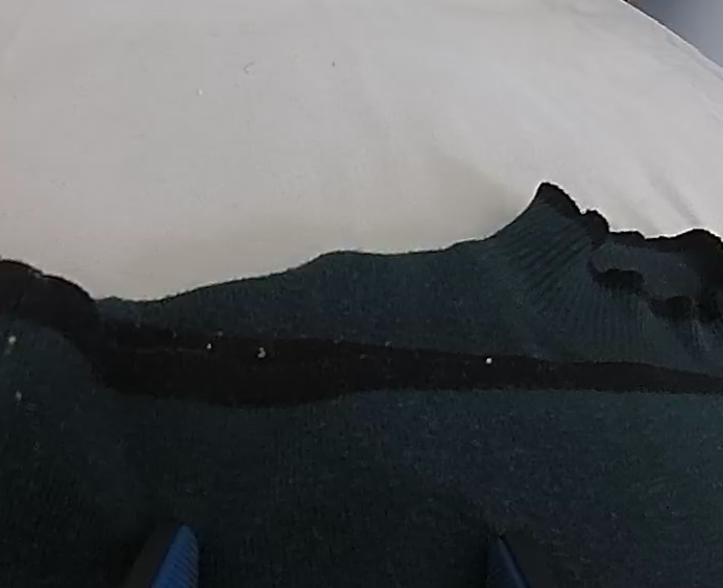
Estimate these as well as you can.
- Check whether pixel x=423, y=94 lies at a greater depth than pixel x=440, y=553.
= yep
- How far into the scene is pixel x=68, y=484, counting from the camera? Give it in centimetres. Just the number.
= 11.4
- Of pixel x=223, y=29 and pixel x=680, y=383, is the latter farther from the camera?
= nope
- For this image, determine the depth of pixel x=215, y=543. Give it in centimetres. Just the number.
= 12.0
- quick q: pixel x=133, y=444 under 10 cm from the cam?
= nope
